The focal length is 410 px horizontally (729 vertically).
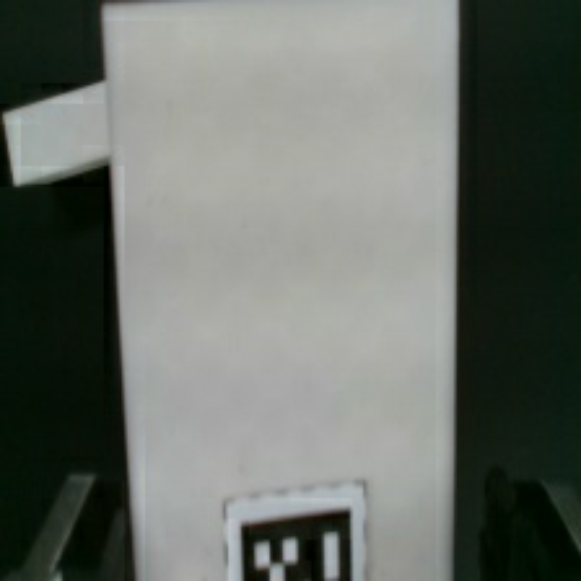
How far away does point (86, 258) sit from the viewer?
232 millimetres

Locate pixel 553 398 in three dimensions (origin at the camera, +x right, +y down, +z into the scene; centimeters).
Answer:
(15.0, 3.7, 23.9)

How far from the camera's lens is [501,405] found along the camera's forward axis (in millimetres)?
239

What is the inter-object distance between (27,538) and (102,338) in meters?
0.088

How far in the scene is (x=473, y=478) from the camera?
243 millimetres

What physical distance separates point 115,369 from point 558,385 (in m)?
0.257

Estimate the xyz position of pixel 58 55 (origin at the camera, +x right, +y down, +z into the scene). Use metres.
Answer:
(-0.127, -0.070, 0.220)

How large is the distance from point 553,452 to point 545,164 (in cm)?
9.5

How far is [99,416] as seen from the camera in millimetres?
241

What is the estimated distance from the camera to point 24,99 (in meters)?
0.223

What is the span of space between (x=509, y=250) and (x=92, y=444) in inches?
9.79

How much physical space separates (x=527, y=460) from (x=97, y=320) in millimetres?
254

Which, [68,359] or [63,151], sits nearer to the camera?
[63,151]

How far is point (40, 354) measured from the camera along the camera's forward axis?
0.237 meters

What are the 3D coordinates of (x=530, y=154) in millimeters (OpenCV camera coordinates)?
(129, -41, 226)

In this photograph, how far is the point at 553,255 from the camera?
231 millimetres

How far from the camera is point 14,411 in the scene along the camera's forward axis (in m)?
0.241

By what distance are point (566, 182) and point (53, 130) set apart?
267 mm

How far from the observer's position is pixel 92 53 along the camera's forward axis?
22.0 centimetres

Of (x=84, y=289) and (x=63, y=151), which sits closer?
(x=63, y=151)

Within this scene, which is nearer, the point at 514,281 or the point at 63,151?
the point at 63,151
